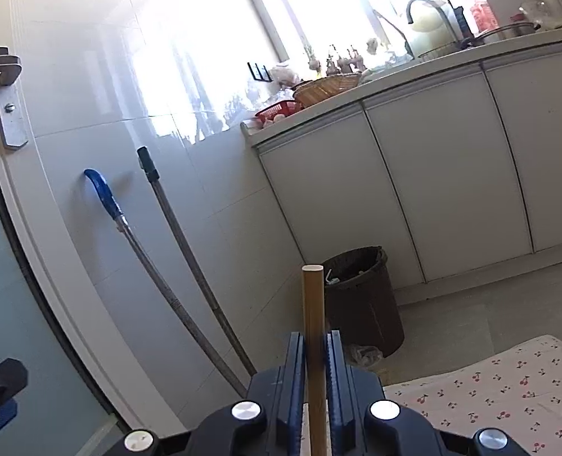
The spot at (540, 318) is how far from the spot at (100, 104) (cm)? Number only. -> 125.9
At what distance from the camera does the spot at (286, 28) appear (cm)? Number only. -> 168.2
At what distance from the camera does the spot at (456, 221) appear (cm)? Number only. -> 101.8
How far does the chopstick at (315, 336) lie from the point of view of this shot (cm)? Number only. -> 11.3
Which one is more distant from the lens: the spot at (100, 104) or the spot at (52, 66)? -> spot at (100, 104)
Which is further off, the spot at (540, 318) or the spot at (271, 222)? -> spot at (271, 222)
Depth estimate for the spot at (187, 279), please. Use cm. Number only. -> 76.0
